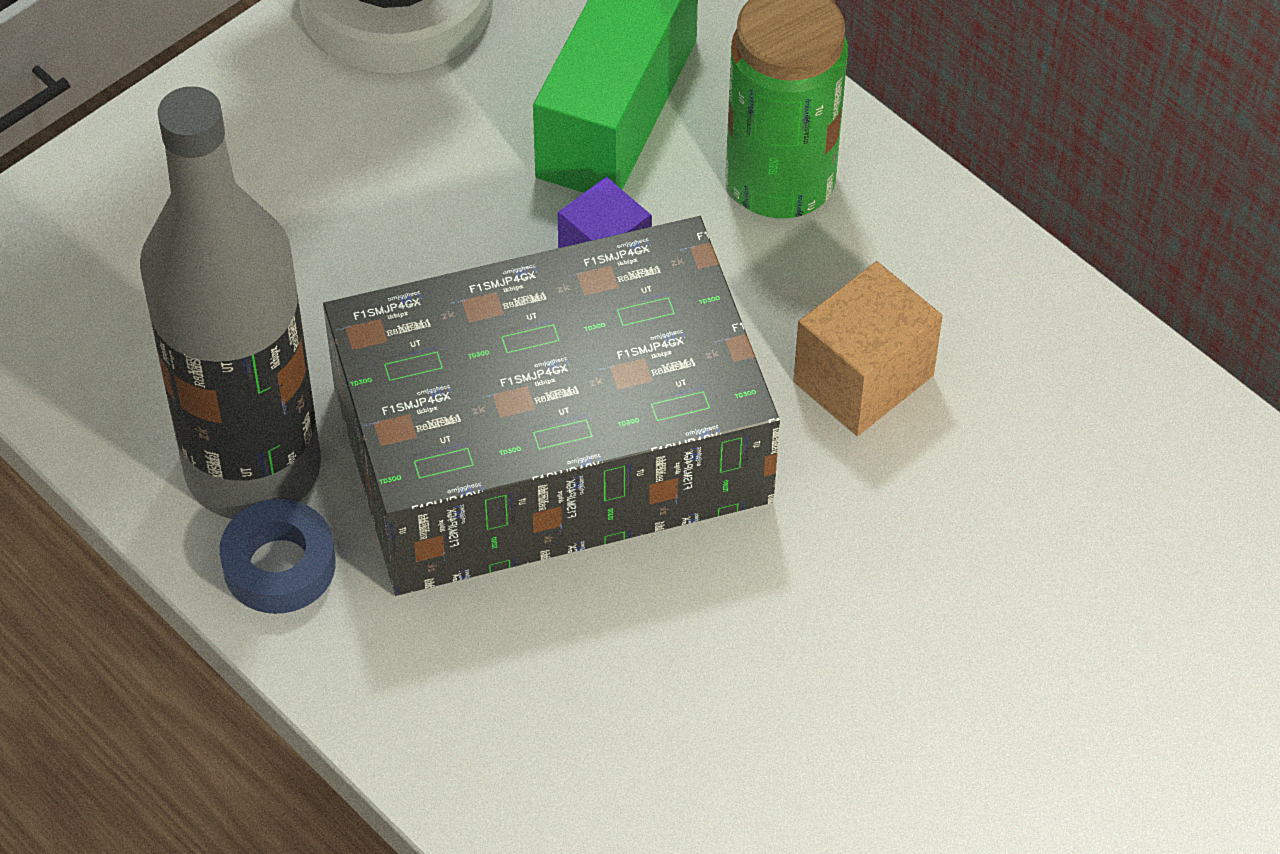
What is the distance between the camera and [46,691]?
2591 mm

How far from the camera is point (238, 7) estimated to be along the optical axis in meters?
3.021

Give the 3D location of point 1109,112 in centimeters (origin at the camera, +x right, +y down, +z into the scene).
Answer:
(34.6, -23.2, 227.7)

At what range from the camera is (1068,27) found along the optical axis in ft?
7.390

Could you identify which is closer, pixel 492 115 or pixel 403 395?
pixel 403 395

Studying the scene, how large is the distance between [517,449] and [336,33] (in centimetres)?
35.8

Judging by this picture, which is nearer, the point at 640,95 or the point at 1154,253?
the point at 640,95

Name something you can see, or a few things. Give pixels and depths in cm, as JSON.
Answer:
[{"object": "block", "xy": [609, 89], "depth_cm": 177.0}, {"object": "jar", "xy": [785, 105], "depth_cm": 171.2}]

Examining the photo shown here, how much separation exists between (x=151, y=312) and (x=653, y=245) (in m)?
0.288

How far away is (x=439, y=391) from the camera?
5.360 ft

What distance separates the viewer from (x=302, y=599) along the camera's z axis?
5.403 ft

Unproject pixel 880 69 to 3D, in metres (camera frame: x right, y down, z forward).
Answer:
(0.193, -0.287, 2.480)

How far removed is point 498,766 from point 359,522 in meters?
0.169

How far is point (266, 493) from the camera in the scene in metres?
1.666

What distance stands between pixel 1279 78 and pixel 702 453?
0.670 metres

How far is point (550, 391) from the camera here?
1.634 metres

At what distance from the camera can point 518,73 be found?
1865mm
